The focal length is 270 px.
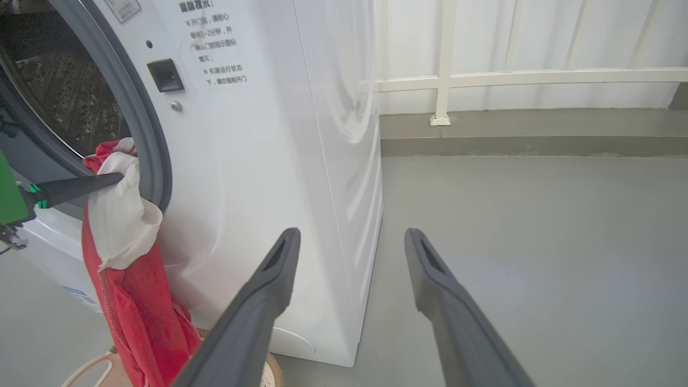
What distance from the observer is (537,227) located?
0.60 m

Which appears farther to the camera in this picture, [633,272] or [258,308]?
[633,272]

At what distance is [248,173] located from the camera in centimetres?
20.1

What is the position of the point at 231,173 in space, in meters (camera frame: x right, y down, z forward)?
(-0.086, -0.016, 0.204)

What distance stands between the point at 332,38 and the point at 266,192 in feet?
0.52

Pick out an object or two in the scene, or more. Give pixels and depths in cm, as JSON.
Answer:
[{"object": "white railing", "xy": [484, 80], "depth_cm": 82.9}]

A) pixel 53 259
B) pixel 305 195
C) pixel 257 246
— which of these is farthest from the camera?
pixel 53 259

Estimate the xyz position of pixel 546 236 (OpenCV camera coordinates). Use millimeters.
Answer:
(454, 93, 574)

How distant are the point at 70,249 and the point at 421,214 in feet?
2.24

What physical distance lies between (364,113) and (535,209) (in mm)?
530

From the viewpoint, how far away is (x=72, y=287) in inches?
18.27

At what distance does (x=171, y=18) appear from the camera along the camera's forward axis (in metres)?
0.14

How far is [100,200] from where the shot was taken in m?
0.26

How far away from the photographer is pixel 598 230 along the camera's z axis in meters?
0.56

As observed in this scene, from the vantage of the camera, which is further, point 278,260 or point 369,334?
point 369,334

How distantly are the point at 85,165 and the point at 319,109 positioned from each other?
14.69 inches

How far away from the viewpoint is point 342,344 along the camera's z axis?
0.35 m

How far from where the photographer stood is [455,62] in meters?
0.86
